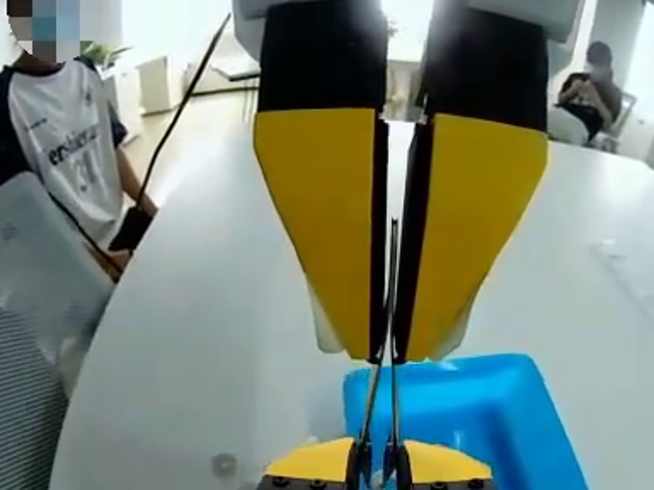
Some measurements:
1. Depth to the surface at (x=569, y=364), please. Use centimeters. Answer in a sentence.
The range from the camera to the surface at (x=569, y=364) is 24.2 cm.
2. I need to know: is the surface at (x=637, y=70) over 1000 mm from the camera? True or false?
True
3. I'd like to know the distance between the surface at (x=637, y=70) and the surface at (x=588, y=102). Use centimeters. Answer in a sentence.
Between the surface at (x=637, y=70) and the surface at (x=588, y=102), the distance is 202.9 cm.
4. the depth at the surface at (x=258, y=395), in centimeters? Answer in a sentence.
The surface at (x=258, y=395) has a depth from the camera of 23.6 cm.
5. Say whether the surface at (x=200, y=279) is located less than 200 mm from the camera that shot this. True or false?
False
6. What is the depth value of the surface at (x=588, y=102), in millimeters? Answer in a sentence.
Seen from the camera, the surface at (x=588, y=102) lies at a depth of 1660 mm.
